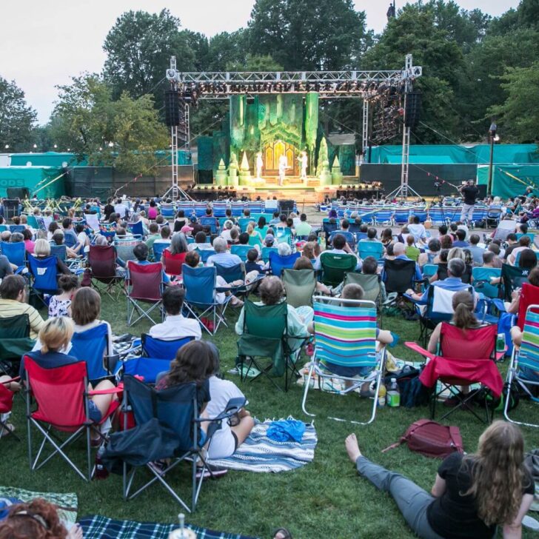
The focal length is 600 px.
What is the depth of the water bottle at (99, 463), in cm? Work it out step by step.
Edge pixels: (101, 445), (101, 479)
Real span ≈ 21.8 cm
Span in the image = 479 - 445 = 34 px
Depth = focal length * real span / span in the image = 600 * 21.8 / 34 = 384.7 cm
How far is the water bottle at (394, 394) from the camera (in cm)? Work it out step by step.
Edge pixels: (393, 377), (393, 407)
Real span ≈ 25.7 cm
Span in the image = 407 - 377 = 30 px
Depth = focal length * real span / span in the image = 600 * 25.7 / 30 = 514.0 cm
